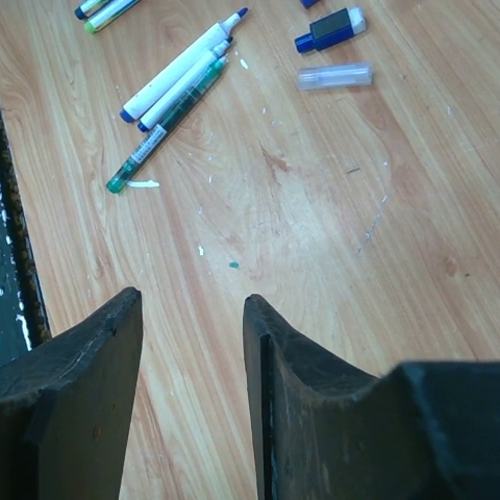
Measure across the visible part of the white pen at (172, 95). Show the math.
True size ≈ 8.7 cm
Edges: (139, 129), (231, 36)
Size in the image = √((231 - 139)² + (129 - 36)²) = 131 px
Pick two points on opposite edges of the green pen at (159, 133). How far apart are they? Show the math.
True size ≈ 12.0 cm
Edges: (110, 191), (225, 57)
Size in the image = √((225 - 110)² + (191 - 57)²) = 177 px
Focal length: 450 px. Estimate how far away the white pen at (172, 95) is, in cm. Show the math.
Depth = focal length × true size / size in the image = 450 × 8.7 / 131 = 29.9 cm
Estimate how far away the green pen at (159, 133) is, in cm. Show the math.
Depth = focal length × true size / size in the image = 450 × 12.0 / 177 = 30.5 cm
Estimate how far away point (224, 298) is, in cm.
27.4
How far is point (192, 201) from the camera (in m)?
0.295
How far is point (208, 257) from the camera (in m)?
0.283
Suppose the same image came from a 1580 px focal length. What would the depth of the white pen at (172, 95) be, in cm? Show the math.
Depth = focal length × true size / size in the image = 1580 × 8.7 / 131 = 104.9 cm
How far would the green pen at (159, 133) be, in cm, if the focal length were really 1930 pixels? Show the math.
Depth = focal length × true size / size in the image = 1930 × 12.0 / 177 = 130.8 cm
